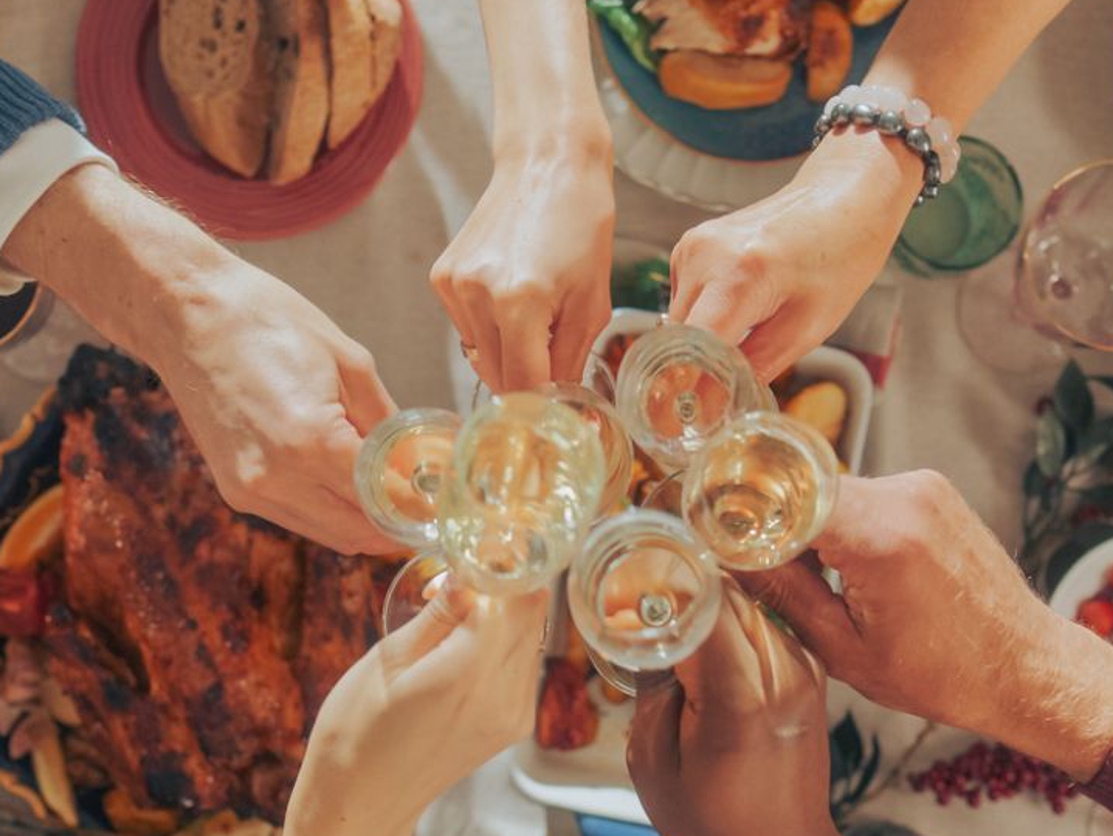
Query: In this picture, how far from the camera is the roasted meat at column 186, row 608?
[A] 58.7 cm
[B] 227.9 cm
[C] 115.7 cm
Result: C
